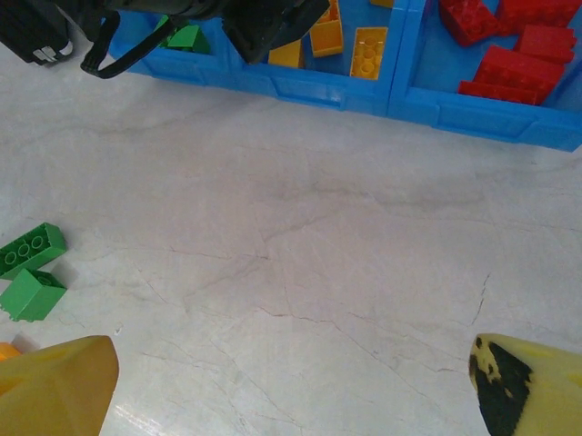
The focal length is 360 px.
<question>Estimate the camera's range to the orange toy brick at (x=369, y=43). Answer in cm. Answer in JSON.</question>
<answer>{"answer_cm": 36.6}</answer>
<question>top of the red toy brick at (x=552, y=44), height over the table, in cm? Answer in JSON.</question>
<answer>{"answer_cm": 2.9}</answer>
